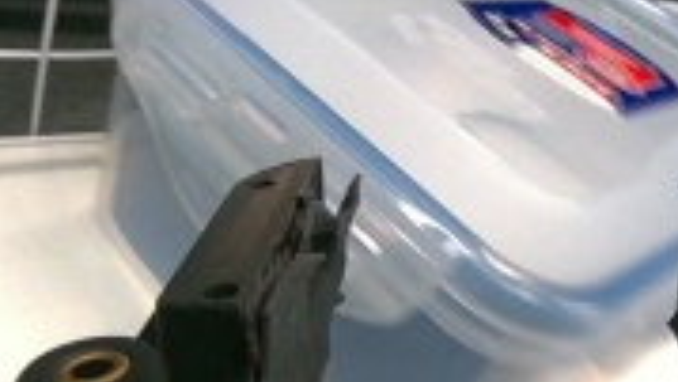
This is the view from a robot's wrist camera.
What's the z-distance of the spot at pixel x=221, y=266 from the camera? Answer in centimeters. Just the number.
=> 8.3
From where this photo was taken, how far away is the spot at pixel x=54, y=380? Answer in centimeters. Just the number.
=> 7.2
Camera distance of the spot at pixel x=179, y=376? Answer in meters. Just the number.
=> 0.078
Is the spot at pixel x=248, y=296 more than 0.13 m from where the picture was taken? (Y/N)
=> N.
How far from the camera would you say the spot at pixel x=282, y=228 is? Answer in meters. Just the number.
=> 0.090
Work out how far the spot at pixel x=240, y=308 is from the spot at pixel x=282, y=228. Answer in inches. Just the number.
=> 0.7
